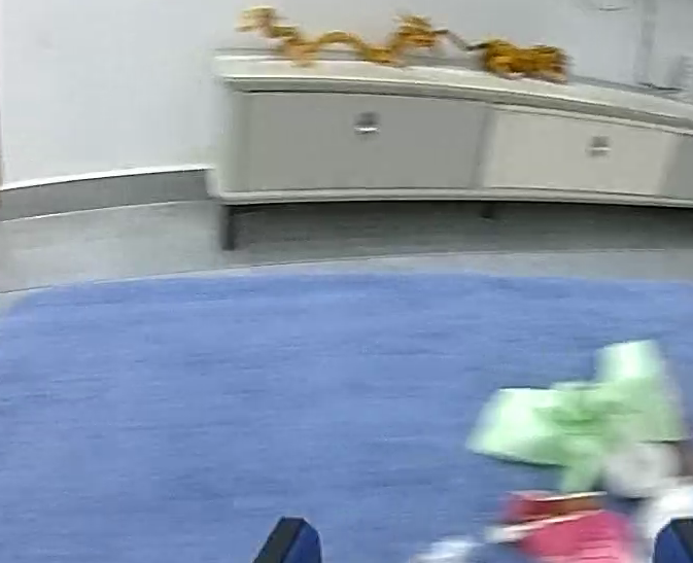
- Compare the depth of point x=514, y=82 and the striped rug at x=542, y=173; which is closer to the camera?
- I can't see the striped rug here.
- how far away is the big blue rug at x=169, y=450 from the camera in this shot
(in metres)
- approximately 0.31 meters
